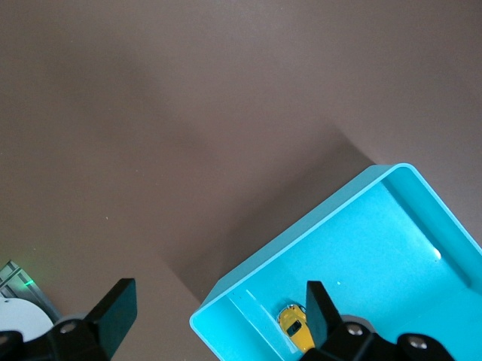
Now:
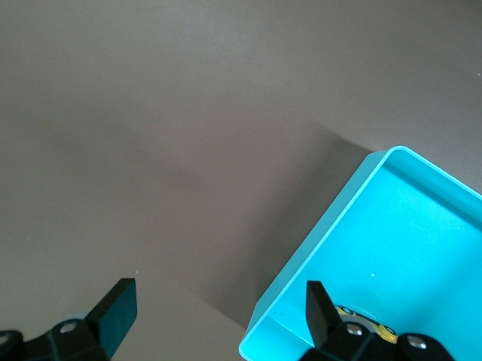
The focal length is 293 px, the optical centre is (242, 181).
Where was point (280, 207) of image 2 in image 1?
[274, 198]
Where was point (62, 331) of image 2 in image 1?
on the gripper
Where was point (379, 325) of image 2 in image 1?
hidden
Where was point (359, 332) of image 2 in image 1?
on the gripper
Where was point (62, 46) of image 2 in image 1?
out of view
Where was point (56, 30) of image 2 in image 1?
out of view
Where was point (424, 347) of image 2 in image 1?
on the gripper
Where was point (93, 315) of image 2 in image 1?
on the gripper
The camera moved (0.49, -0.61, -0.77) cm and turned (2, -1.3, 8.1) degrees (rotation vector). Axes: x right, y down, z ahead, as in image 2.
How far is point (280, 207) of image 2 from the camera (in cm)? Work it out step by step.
Match in image 1: (274, 198)
Lens distortion: small
With the camera's turn undone = (274, 198) rotated by (-2, 1.3, -8.1) degrees = (284, 203)
Parallax in x = 284 - 280 = 4 px, too small to triangulate
Depth by eye ~ 43.1 cm
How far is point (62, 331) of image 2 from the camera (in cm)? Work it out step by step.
Match in image 1: it moves with the camera, so can't triangulate
Depth by eye ~ 10.3 cm
